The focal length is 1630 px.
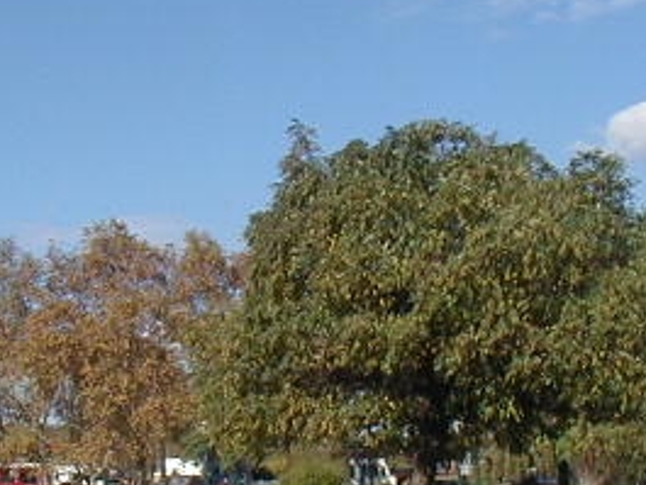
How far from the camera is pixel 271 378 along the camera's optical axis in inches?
728

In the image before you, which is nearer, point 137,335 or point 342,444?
point 342,444

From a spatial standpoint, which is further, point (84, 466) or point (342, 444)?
point (84, 466)

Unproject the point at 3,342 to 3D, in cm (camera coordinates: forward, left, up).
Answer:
(7512, 1489, -466)

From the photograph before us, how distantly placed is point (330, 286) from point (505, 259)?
74.7 inches

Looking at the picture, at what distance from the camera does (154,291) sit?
74323mm

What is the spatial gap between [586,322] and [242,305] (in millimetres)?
4049

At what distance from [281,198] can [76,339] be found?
51.8 meters

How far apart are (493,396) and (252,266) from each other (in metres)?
3.18

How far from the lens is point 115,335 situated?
230ft

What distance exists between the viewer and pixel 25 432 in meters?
73.9

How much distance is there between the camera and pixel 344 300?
17692mm

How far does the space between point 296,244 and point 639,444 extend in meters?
7.17

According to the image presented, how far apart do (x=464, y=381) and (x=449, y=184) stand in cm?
221

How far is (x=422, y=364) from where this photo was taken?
18.0 metres

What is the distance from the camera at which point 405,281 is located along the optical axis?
57.4 ft

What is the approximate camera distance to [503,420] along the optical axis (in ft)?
60.6

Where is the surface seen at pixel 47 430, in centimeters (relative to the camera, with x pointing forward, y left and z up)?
(7467, 1277, -871)

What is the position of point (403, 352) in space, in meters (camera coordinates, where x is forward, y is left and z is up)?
(17.48, -0.86, -1.18)

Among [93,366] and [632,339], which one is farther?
[93,366]

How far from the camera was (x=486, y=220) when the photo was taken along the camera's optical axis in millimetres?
18114
